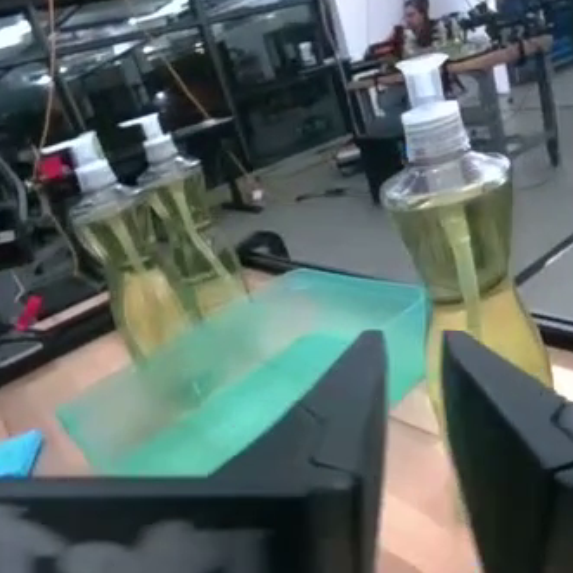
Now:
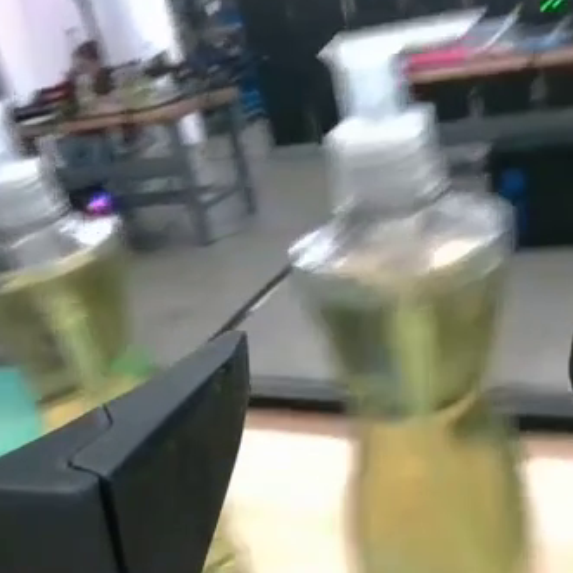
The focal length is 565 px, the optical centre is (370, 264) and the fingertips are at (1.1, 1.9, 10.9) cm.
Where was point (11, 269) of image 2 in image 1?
[428, 191]
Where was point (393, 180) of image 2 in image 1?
out of view
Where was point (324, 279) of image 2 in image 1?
out of view
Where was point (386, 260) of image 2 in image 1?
out of view
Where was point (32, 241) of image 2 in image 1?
[445, 169]
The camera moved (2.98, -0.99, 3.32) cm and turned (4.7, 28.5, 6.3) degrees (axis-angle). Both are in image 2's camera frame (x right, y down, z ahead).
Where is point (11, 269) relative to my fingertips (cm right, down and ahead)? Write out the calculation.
Match in image 1: (428, 191)
Lens distortion: small
Without the rotation = (428, 191) rotated by (-4.7, -28.5, -6.3) degrees = (129, 245)
Shift in x = 129 − 11 = 118 px
Pixels from centre = 129 − 370 = -241 px
Depth = (focal length × move right − pixels from centre × move ahead) / shift = (565 × 2.98 − (-241) × 3.32) / 118 = (1683.7 − (-800.12)) / 118 = 2483.82 / 118 = 21.0 cm
Right of the camera ≈ -13.5 cm
Down from the camera ≈ 0.2 cm
From the fingertips = (right, down, depth) − fingertips = (-13.5, 0.2, 21.0) − (1.1, 1.9, 10.9) = (-14.6, -1.7, 10.1) cm
Between the fingers? no
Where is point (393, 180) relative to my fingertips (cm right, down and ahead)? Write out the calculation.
Match in image 1: out of view, so can't triangulate
Depth ≈ 14.7 cm
Right of the camera = (x − centre x) × depth / focal length = (393 − 370) × 14.7 / 565 = 0.6 cm
Down from the camera = (y − centre y) × depth / focal length = (180 − 264) × 14.7 / 565 = -2.2 cm
From the fingertips = (right, down, depth) − fingertips = (0.6, -2.2, 14.7) − (1.1, 1.9, 10.9) = (-0.5, -4.1, 3.8) cm
Between the fingers? no
